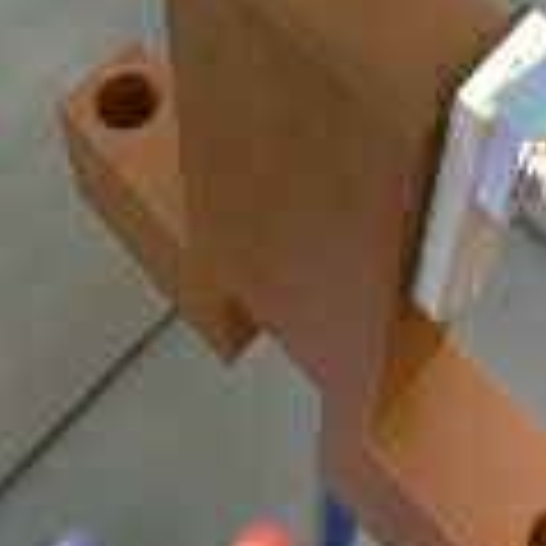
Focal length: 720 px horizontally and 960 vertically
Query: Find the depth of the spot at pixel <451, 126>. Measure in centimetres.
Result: Estimated at 11.6 centimetres.
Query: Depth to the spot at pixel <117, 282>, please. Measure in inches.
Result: 18.4 inches.
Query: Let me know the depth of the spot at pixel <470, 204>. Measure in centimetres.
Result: About 12.2 centimetres.
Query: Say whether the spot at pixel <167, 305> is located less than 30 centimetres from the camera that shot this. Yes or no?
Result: no
